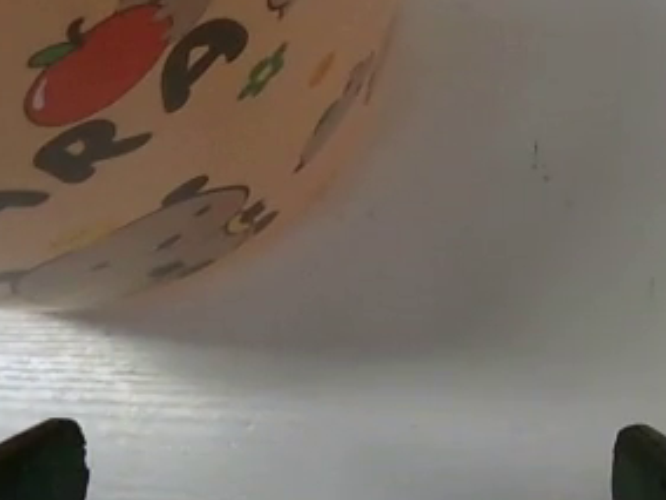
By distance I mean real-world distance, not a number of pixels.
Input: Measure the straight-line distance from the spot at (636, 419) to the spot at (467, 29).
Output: 139 mm
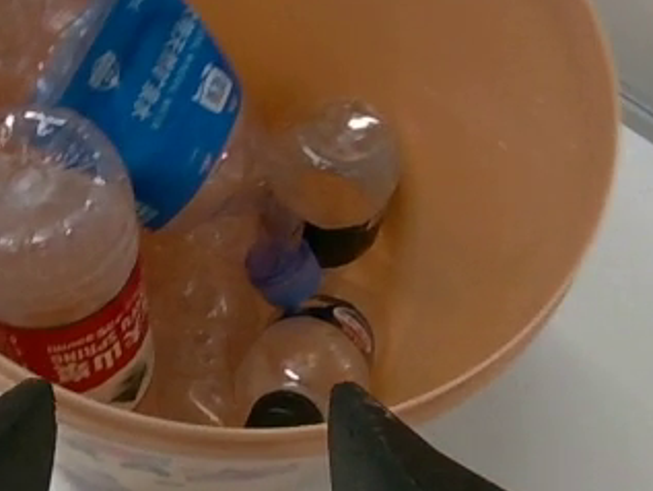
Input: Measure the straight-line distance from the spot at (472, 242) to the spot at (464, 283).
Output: 19 mm
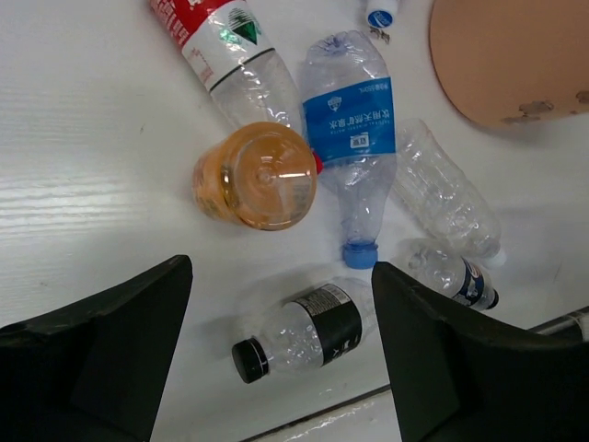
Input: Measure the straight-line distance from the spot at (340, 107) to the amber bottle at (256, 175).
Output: 151 mm
